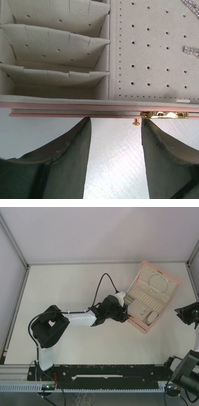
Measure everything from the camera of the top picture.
**Please report the distance between the fingertips and the gold clasp at (x=164, y=115). Report lengths in m.**
Close to 0.041 m.

